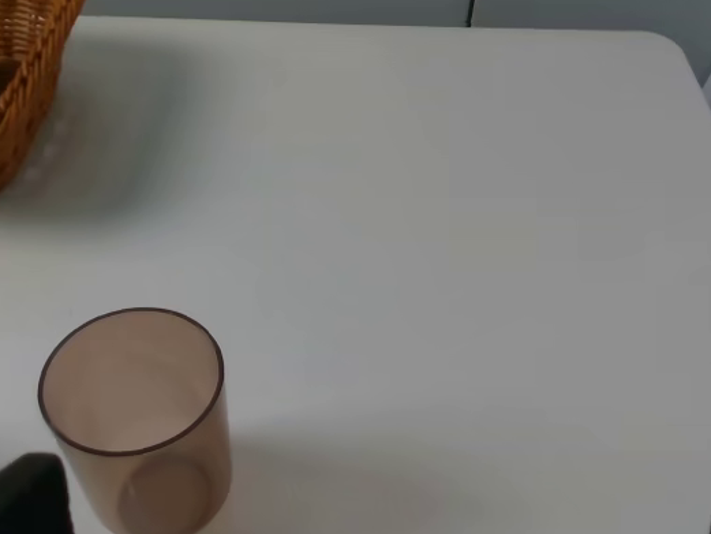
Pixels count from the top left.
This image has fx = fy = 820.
- Does the camera see the spot at pixel (699,247) at a greater distance than the spot at pixel (378,469)? Reply YES or NO.
= YES.
- Does the camera see the spot at pixel (68,198) at a greater distance than the spot at pixel (527,411)? Reply YES or NO.
= YES.
- Does the camera see the spot at pixel (268,327) at a greater distance than the brown cup at (137,421)? Reply YES or NO.
= YES.
- In the actual world, the brown cup at (137,421) is how far from the spot at pixel (109,411)? (Unit: millimetres) Number only.
= 21
